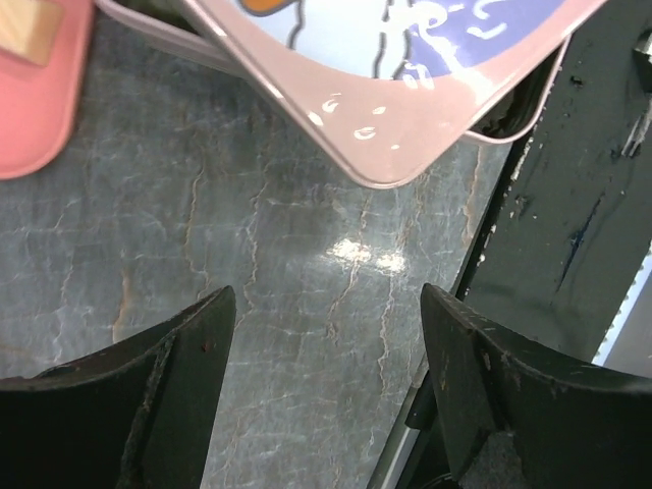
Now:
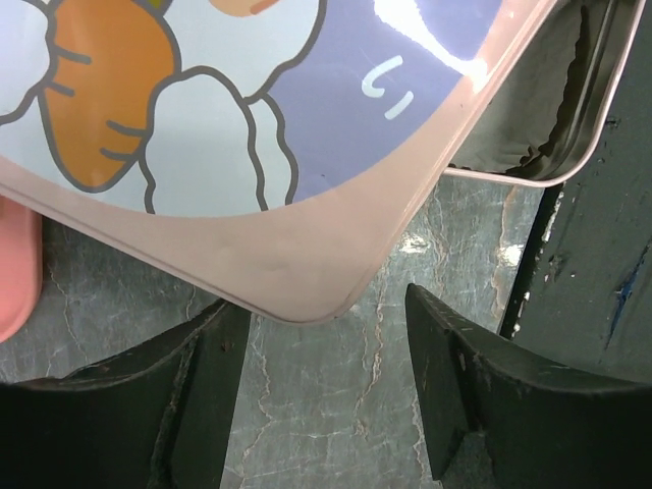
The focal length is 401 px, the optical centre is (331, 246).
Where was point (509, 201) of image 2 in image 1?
hidden
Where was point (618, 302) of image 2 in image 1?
[572, 248]
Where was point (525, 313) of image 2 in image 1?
[490, 245]
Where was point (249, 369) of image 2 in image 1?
[240, 253]
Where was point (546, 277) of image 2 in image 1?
[511, 214]
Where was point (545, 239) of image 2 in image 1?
[514, 178]
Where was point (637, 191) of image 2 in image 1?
[594, 148]
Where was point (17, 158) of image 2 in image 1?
out of view
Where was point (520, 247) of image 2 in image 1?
[491, 181]
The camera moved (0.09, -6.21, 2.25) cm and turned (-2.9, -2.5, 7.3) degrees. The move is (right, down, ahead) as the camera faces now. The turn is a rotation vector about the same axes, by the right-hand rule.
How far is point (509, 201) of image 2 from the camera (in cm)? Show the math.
Match in image 1: hidden, so can't triangulate
Depth by eye: about 19.4 cm
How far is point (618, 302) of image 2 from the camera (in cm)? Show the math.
Match in image 1: (572, 248)
Lens distortion: small
Corrected for the turn = (572, 248) rotated by (2.9, 2.5, -7.3) degrees = (594, 195)
Disparity in y = 195 - 302 = -107 px
Pixels from centre = 195 - 246 = -51 px
Depth = (focal length * move down - pixels from centre * move ahead) / disparity = (401 * (-6.21) - (-51) * 2.25) / (-107) = (-2490.21 - (-114.75)) / (-107) = -2375.46 / (-107) = 22.2 cm
